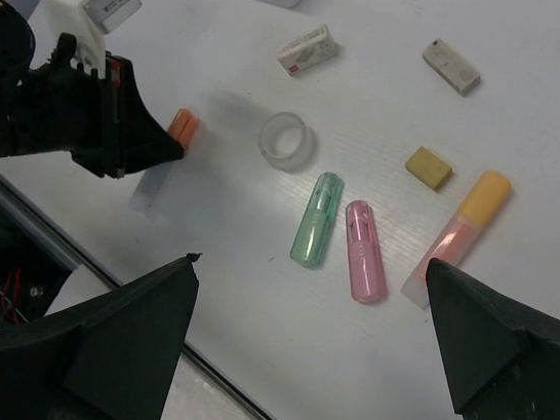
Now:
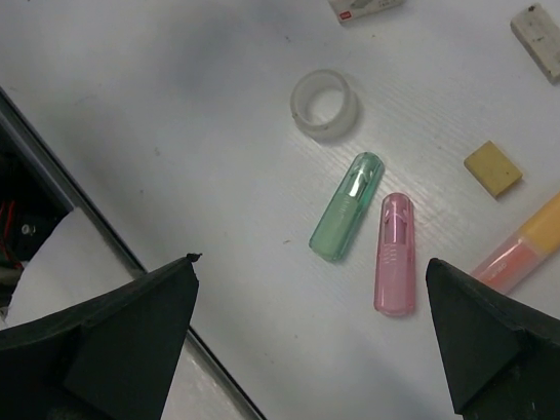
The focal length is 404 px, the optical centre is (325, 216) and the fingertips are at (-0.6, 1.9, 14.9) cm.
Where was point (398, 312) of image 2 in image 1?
[372, 297]
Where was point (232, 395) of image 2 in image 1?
[240, 405]
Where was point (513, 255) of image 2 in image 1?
[455, 233]
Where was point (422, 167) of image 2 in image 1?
[373, 177]
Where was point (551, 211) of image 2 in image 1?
[477, 191]
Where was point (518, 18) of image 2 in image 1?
[427, 51]
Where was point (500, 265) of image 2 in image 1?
[447, 243]
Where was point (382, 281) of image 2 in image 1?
[355, 274]
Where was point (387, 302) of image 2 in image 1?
[362, 291]
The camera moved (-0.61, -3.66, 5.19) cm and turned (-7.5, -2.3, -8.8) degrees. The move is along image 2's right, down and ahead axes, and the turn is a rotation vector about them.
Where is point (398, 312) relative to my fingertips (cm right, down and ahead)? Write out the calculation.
In image 1: (372, 297)
Lens distortion: small
Corrected for the turn = (372, 297) rotated by (7.5, 2.3, 8.8) degrees = (379, 251)
Shift in y = 251 − 312 = -61 px
Pixels from centre = 251 − 216 = 35 px
Depth = (focal length × move down − pixels from centre × move ahead) / shift = (404 × (-3.66) − 35 × 5.19) / (-61) = (-1478.64 − 181.65) / (-61) = -1660.29 / (-61) = 27.2 cm
Right of the camera = (x − centre x) × depth / focal length = (398 − 325) × 27.2 / 404 = 4.9 cm
Down from the camera = (y − centre y) × depth / focal length = (312 − 216) × 27.2 / 404 = 6.5 cm
Offset = (right, down, depth) − fingertips = (4.9, 6.5, 27.2) − (-0.6, 1.9, 14.9) = (5.5, 4.6, 12.3) cm
Between the fingers? no
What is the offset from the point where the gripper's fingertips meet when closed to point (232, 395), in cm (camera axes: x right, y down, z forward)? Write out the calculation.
In image 1: (240, 405)
Lens distortion: small
Corrected for the turn = (240, 405) rotated by (7.5, 2.3, 8.8) degrees = (238, 330)
Shift in y = 330 − 395 = -65 px
Pixels from centre = 330 − 216 = 114 px
Depth = (focal length × move down − pixels from centre × move ahead) / shift = (404 × (-3.66) − 114 × 5.19) / (-65) = (-1478.64 − 591.66) / (-65) = -2070.3 / (-65) = 31.9 cm
Right of the camera = (x − centre x) × depth / focal length = (232 − 325) × 31.9 / 404 = -7.3 cm
Down from the camera = (y − centre y) × depth / focal length = (395 − 216) × 31.9 / 404 = 14.1 cm
Offset = (right, down, depth) − fingertips = (-7.3, 14.1, 31.9) − (-0.6, 1.9, 14.9) = (-6.7, 12.2, 17.0) cm
Between the fingers? no
